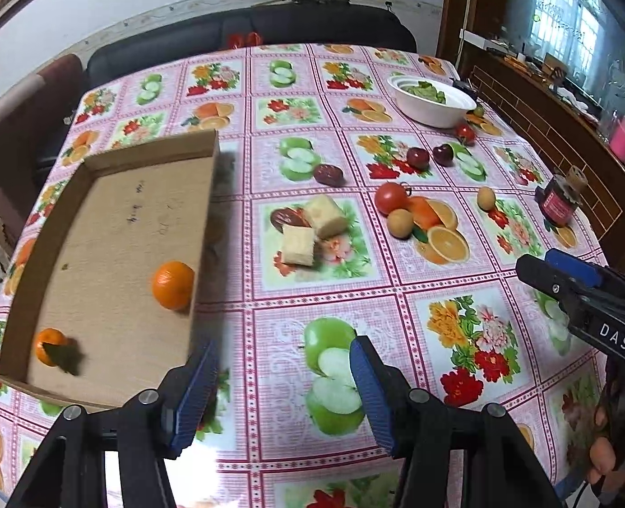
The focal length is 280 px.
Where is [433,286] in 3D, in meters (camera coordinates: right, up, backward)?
(0.107, -0.027, -0.228)

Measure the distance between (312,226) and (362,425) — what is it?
16.4 centimetres

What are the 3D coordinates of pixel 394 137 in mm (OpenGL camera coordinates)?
(118, 164, -357)

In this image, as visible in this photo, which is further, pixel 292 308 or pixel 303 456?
pixel 292 308

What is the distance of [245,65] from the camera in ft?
1.386

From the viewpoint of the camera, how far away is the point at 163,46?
3.218 feet

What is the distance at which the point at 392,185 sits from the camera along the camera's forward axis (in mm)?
259

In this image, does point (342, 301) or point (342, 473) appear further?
point (342, 301)

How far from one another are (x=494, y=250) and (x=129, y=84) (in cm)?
65.0

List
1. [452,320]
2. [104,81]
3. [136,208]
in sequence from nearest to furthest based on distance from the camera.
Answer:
[452,320] → [136,208] → [104,81]

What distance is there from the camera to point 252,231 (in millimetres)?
253

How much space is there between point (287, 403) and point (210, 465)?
0.070 m

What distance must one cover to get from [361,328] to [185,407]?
0.513ft

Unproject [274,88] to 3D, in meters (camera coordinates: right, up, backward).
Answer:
(-0.058, 0.286, -0.414)

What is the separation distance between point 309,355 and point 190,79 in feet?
1.626

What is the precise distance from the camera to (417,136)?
1.198ft

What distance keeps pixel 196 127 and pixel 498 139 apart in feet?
1.675

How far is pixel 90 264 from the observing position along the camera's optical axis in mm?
214

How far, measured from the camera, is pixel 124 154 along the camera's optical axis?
28.8cm

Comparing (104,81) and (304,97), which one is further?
(104,81)

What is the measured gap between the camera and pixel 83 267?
0.211m

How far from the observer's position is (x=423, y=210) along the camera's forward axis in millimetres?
281

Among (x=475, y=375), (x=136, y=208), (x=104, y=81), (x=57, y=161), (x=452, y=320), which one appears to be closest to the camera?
(x=475, y=375)
